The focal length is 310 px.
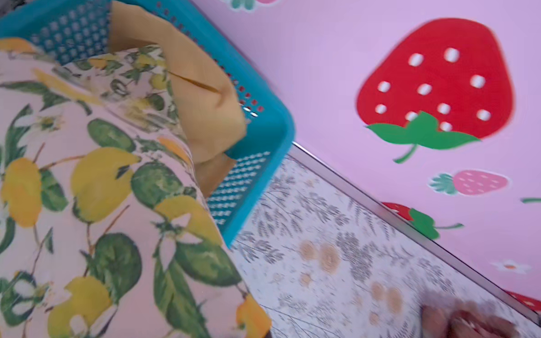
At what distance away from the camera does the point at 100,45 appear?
0.344m

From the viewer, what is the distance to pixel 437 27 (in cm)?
30.6

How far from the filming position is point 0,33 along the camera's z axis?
0.235m

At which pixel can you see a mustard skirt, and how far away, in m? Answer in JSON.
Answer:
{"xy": [197, 85], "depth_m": 0.355}

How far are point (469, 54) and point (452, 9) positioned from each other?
5.3 cm

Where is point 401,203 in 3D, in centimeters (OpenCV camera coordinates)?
(23.7, 5.9, 57.3)

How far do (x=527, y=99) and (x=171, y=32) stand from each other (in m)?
0.392

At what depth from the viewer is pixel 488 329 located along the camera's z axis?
60.7cm

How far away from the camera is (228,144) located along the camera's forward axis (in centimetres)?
39.1

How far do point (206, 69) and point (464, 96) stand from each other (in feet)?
0.971

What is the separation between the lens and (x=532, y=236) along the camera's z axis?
1.747 feet

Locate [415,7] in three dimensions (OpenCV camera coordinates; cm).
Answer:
(13.7, -14.3, 29.6)

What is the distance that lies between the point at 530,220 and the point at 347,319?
0.320 meters

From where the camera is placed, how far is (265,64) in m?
0.407

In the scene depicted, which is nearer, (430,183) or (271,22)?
(271,22)

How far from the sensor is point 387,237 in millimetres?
555

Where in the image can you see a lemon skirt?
(17, 208)

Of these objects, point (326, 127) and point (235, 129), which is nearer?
point (235, 129)

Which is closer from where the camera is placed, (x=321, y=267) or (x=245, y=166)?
(x=245, y=166)
